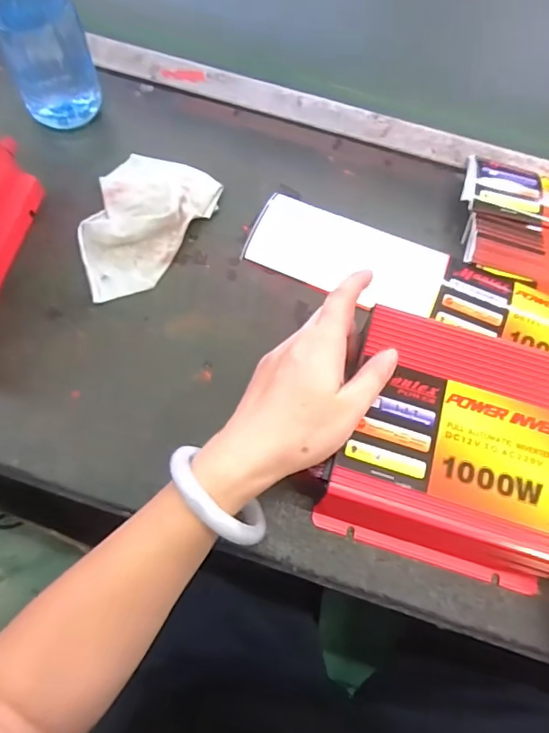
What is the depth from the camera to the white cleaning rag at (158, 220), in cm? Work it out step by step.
Opposite edges: (200, 170), (93, 302)
Actual size across the view ≈ 15.2 cm
Apparent size = √((200 − 93)² + (302 − 170)²) = 170 px
Focal length ≈ 500 px
Depth = focal length × actual size / apparent size = 500 × 15.2 / 170 = 44.7 cm
